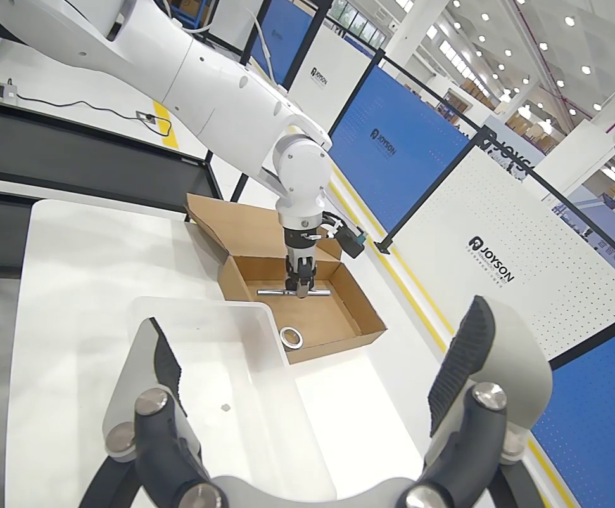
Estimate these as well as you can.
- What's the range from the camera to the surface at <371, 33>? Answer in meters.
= 5.897
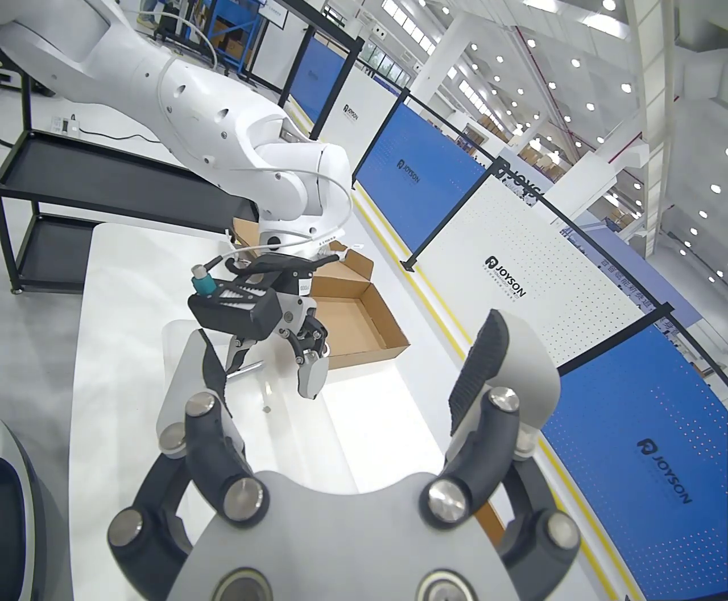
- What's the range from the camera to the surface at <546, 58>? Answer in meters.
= 3.953
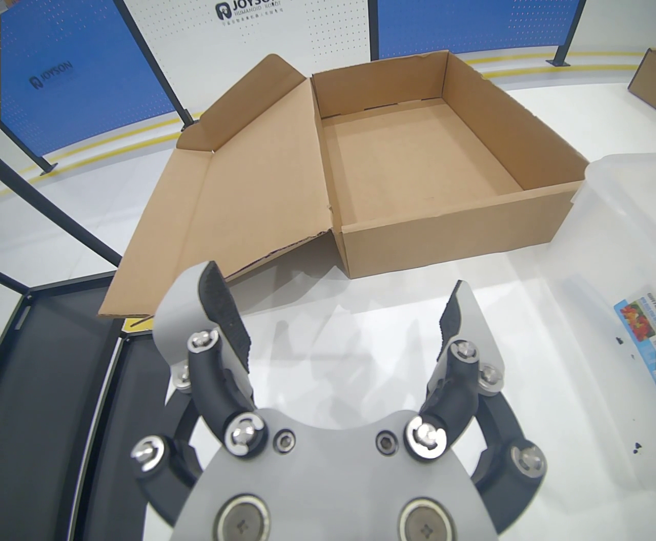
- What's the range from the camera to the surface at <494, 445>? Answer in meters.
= 0.069
